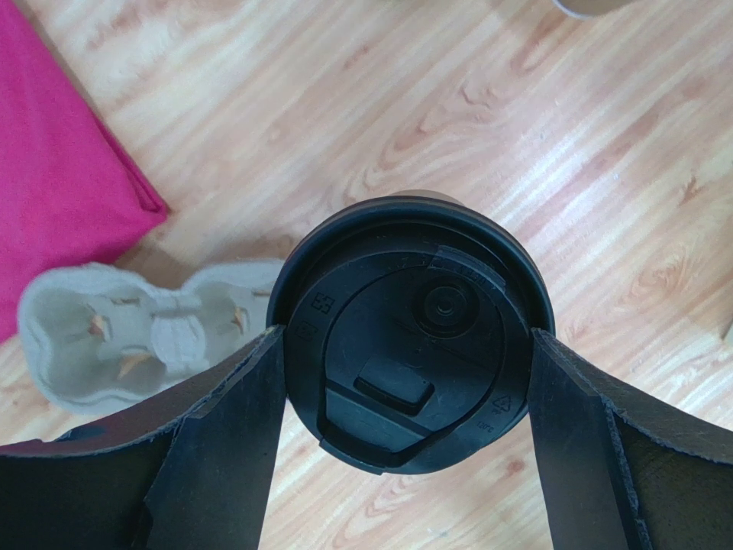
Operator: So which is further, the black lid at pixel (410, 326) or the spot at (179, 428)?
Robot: The black lid at pixel (410, 326).
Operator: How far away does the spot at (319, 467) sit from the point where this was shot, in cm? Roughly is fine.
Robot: Approximately 42 centimetres.
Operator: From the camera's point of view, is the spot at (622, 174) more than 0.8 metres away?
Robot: No.
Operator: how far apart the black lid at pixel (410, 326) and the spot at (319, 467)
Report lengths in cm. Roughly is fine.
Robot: Approximately 33 centimetres.
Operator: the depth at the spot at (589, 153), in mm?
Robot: Approximately 358 millimetres.
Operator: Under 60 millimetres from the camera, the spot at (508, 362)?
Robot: No.
